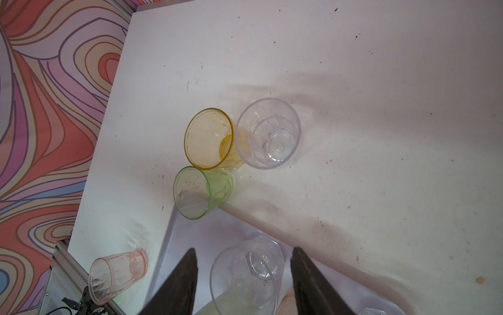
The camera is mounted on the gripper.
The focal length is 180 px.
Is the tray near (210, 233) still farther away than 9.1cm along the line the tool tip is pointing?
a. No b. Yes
b
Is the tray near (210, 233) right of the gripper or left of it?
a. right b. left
b
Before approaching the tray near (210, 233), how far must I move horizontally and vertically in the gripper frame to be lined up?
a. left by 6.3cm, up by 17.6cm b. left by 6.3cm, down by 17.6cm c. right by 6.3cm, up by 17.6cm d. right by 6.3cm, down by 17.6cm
b
